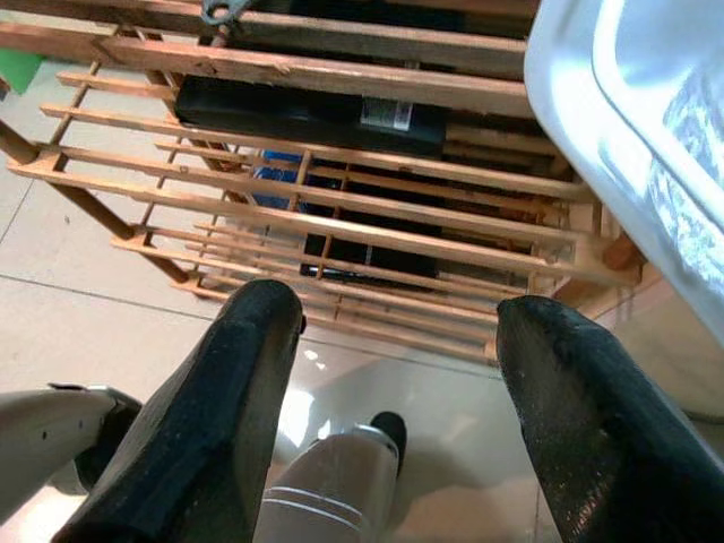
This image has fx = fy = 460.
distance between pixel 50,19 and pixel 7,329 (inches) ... 28.8
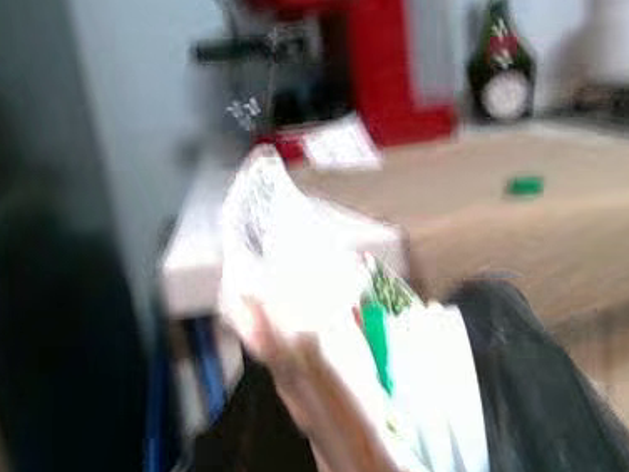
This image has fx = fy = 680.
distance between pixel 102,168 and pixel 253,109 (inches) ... 8.4
